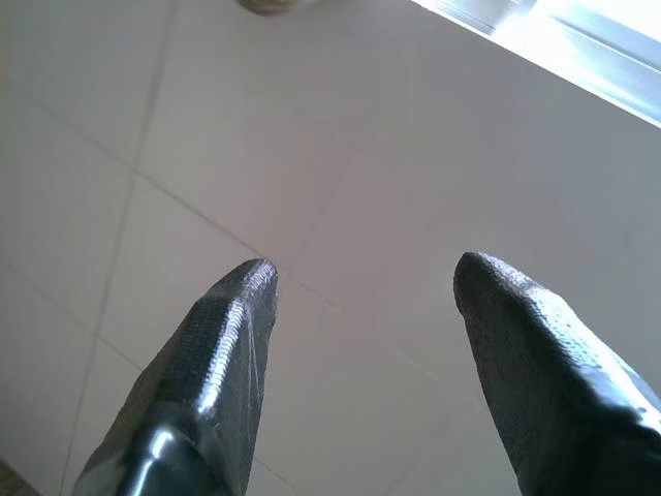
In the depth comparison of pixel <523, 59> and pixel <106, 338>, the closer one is pixel <523, 59>.
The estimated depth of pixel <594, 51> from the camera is 11.1 inches.
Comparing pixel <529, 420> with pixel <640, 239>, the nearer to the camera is pixel <529, 420>.
